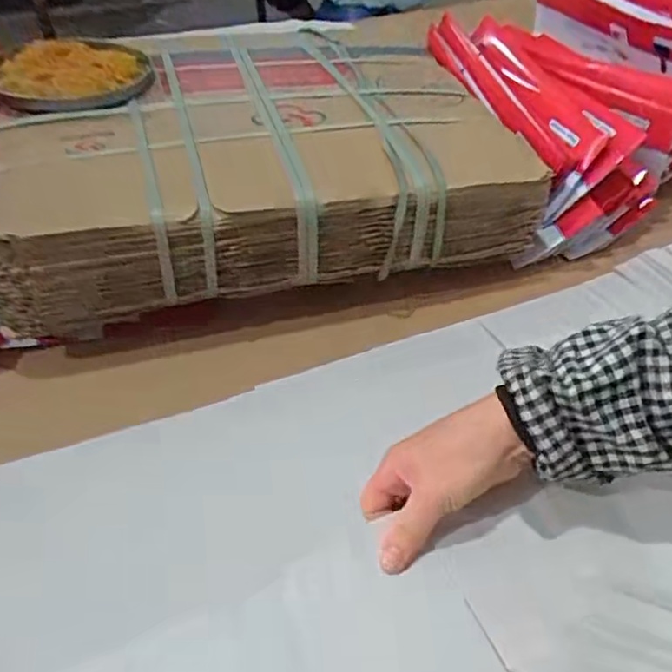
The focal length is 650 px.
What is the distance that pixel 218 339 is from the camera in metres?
0.62

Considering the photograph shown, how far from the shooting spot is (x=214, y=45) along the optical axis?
0.79 metres

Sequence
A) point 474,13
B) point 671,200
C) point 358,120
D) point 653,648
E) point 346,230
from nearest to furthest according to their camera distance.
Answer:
point 653,648 → point 346,230 → point 358,120 → point 671,200 → point 474,13

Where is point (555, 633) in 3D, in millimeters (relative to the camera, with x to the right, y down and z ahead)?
(129, 175, 370)

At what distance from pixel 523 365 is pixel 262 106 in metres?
0.40

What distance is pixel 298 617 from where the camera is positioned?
15.29 inches

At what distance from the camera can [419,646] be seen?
37.4 cm

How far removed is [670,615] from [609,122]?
523mm

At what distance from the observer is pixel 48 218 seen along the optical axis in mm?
548

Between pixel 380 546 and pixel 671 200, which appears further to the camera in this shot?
pixel 671 200

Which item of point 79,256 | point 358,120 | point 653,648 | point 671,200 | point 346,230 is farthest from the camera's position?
point 671,200

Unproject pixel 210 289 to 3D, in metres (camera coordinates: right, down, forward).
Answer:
(-0.111, -0.041, 0.582)

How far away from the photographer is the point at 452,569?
1.302 ft

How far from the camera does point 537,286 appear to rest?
27.01 inches

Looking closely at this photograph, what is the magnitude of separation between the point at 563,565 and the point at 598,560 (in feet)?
0.07

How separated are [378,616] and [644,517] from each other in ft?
0.62

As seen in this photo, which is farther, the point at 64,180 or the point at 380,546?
the point at 64,180

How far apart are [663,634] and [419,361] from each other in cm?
29.4

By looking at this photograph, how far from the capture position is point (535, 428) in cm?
36.4

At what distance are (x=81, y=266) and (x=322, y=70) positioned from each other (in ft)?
1.20

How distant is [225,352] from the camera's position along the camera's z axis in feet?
2.02

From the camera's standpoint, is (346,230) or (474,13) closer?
(346,230)

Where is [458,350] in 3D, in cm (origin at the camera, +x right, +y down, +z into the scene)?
(11.6, 1.4, 60.3)
